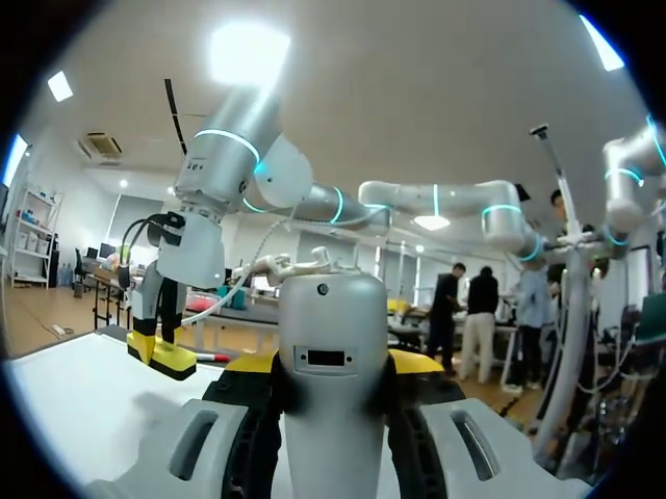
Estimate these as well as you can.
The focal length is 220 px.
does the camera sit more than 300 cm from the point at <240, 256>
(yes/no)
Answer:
yes
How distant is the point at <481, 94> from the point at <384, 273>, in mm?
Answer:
4109 mm
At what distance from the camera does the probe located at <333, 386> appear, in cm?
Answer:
7.4 cm
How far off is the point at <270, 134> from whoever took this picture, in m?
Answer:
0.252 m
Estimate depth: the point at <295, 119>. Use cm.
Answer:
196.8 cm
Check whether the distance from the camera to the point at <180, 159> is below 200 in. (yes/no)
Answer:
yes
